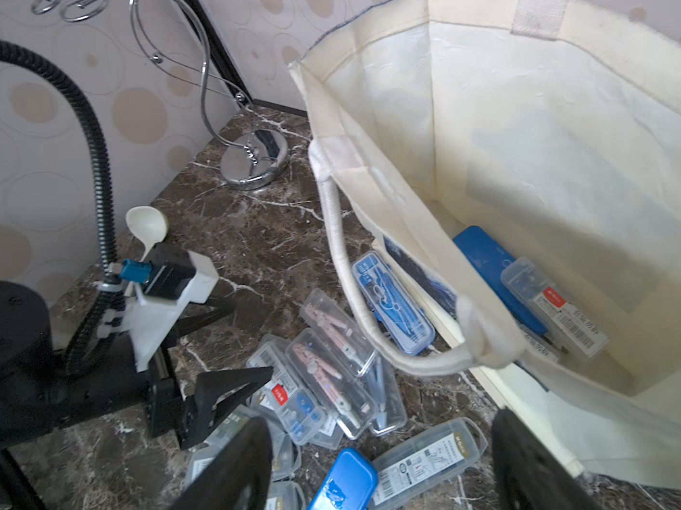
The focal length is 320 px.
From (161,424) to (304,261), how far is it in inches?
11.35

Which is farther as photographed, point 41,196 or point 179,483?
point 41,196

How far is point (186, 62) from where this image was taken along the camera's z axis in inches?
29.39

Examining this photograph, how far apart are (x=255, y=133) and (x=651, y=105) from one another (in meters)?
0.663

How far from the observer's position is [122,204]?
2.432ft

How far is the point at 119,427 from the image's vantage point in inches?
19.47

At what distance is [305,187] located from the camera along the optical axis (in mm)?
620

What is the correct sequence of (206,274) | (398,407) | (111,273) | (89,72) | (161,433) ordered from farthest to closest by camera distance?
(89,72), (398,407), (161,433), (206,274), (111,273)

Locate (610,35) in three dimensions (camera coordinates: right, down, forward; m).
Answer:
(0.198, -0.150, 0.208)

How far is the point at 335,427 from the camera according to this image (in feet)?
1.268

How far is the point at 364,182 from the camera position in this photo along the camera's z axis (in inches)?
9.14

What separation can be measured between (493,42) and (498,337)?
266 millimetres

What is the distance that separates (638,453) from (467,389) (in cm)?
21.5

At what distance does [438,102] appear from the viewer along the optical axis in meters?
0.345

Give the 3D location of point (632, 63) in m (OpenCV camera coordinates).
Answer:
(0.205, -0.125, 0.198)

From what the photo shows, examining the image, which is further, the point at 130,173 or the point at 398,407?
the point at 130,173

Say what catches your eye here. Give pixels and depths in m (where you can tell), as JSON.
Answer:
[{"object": "clear compass case", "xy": [553, 309]}, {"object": "blue case", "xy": [488, 259], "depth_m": 0.403}]

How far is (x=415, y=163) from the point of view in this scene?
0.423 meters
